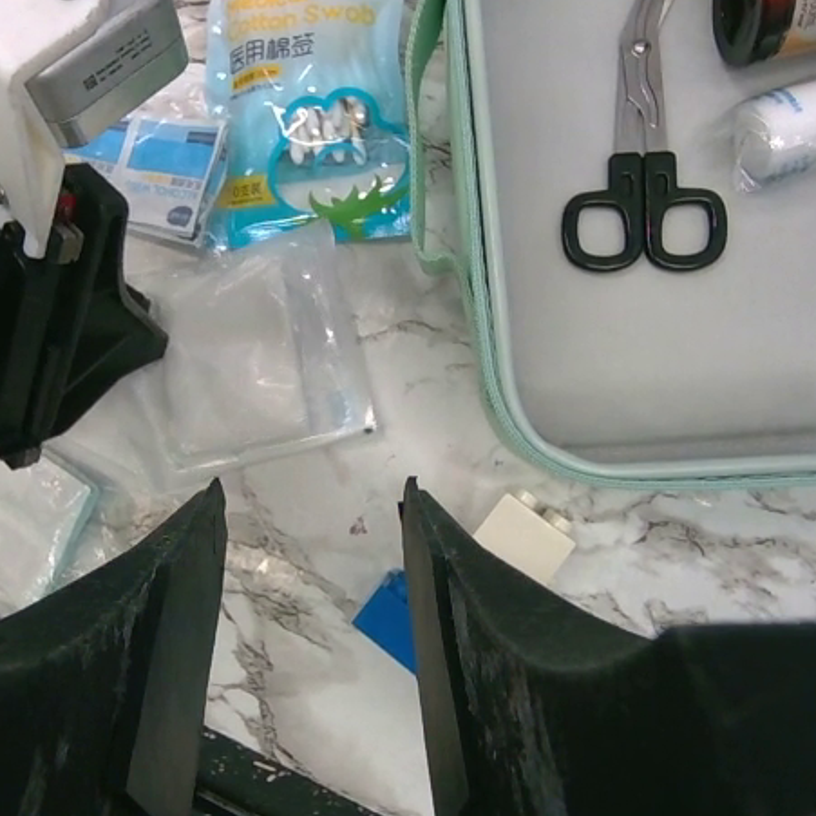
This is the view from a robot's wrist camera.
Should the TCP slide left or right to align with the brown bottle at [768, 13]? Answer: right
Can you tell how far the brown bottle at [768, 13] is from the camera? I need it in mm. No need to be exact. Write numbers in words. Answer: two hundred forty-four millimetres
Before grasping the medicine kit at [688, 303], does the gripper need to go left? Write 1 for yes and 0 for no. Answer: 0
What's the along-axis gap between the gripper tips and the medicine kit at [688, 303]? I need it in mm. No need to be exact. Write numbers in words. Answer: one hundred thirty millimetres
